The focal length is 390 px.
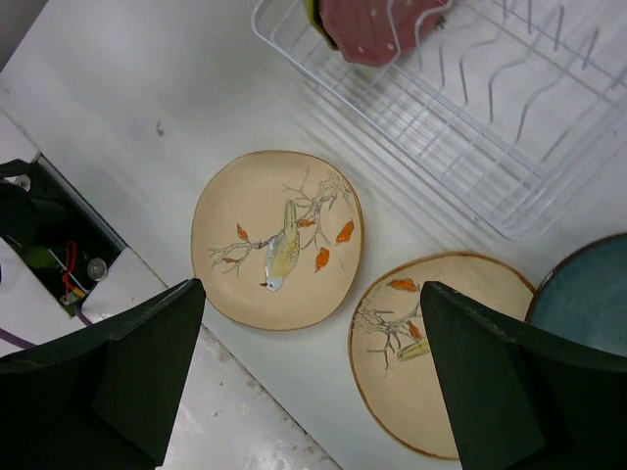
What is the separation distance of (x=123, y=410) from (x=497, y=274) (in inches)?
14.19

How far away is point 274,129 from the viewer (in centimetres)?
45.7

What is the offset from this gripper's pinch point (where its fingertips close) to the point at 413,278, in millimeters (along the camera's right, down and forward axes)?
(106, 26, 245)

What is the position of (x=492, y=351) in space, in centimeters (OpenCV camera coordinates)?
(4.2, 2.7, 8.9)

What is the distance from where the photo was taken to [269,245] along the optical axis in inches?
17.41

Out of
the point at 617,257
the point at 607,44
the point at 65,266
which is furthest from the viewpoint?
the point at 65,266

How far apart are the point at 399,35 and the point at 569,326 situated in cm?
31.8

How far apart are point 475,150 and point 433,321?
1.045 ft

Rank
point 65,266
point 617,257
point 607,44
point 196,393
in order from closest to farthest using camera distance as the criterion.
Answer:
point 617,257
point 607,44
point 196,393
point 65,266

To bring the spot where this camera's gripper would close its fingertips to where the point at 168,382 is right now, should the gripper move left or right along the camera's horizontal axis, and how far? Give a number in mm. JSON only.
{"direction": "left", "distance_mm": 42}

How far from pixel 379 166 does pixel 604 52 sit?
0.242m

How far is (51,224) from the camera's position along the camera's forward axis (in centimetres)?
48.4

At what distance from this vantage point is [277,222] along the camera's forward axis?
17.37 inches

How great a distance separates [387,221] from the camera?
0.418 m

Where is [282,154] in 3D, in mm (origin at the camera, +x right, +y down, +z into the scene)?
(-30, -87, 426)

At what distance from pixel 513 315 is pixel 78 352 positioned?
0.386m

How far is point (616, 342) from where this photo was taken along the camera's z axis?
337 mm

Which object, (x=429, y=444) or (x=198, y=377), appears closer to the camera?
(x=429, y=444)

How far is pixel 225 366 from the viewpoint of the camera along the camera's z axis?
45.4 centimetres

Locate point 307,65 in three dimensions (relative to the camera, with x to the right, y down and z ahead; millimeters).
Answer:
(-4, -198, 452)

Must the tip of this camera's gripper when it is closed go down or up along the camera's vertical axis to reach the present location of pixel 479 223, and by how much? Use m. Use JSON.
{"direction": "up", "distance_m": 0.031}

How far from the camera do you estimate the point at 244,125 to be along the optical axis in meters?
0.467

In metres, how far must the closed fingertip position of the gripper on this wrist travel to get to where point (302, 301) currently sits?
0.280

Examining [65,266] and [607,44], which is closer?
[607,44]

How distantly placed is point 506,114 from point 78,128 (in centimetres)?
54.2

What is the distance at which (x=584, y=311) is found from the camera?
1.110ft

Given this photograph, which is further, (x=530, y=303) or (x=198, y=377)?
(x=198, y=377)
